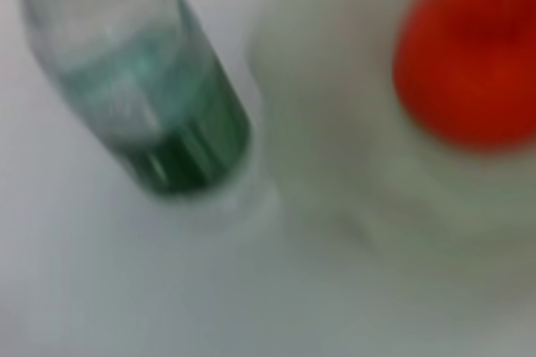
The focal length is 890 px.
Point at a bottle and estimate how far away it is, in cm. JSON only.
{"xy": [117, 39], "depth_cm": 31.2}
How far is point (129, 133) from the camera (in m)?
0.343
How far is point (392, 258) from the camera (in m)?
0.380
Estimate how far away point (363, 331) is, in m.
0.371
